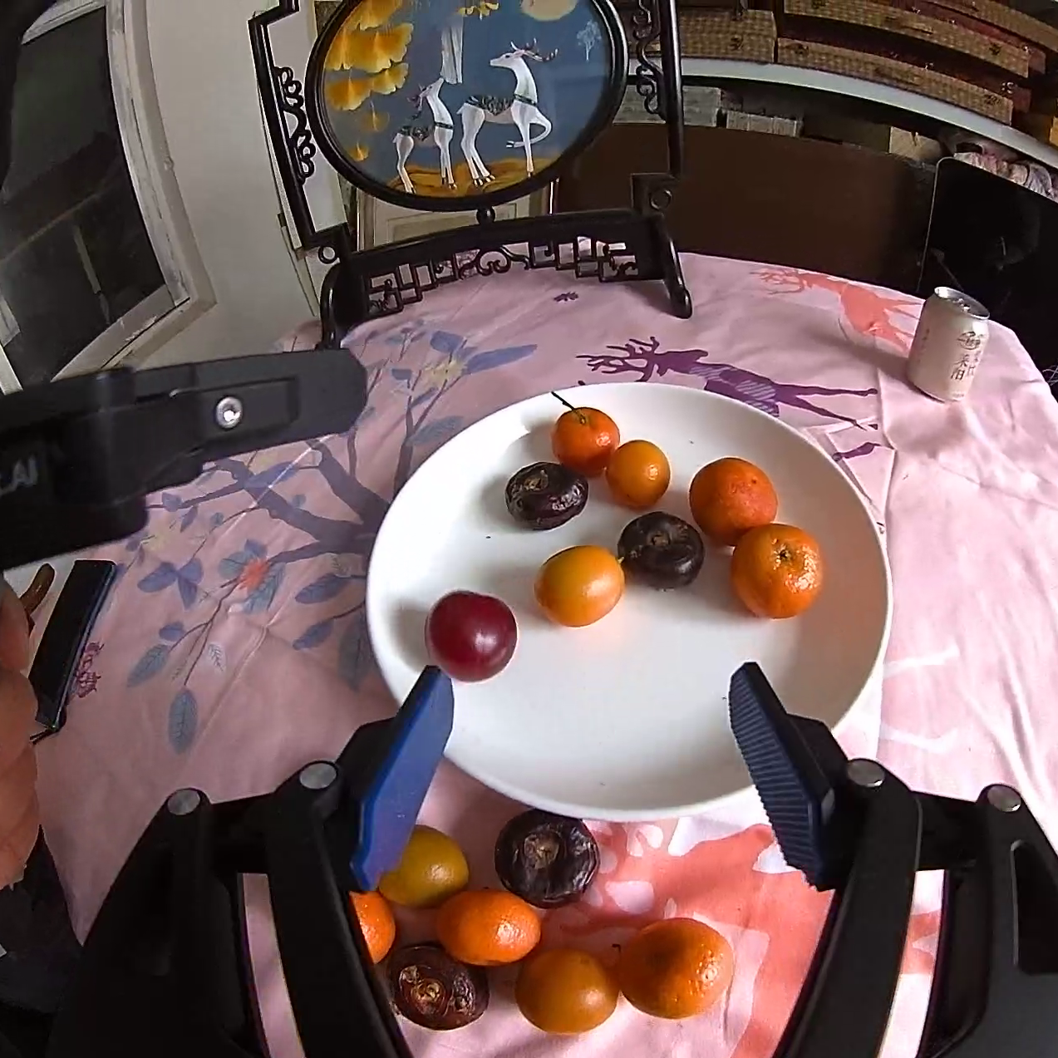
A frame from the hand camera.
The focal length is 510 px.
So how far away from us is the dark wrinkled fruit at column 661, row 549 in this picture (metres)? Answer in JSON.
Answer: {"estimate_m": 0.238}
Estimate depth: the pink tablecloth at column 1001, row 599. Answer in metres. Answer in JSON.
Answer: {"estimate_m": 0.227}
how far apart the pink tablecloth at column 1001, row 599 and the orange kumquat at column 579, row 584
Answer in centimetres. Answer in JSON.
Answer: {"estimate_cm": 24.4}
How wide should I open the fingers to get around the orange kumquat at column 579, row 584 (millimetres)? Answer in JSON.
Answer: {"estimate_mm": 40}
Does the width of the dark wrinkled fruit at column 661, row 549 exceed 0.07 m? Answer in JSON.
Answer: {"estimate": false}
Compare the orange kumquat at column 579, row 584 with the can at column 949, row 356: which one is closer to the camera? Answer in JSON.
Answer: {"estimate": "orange kumquat"}
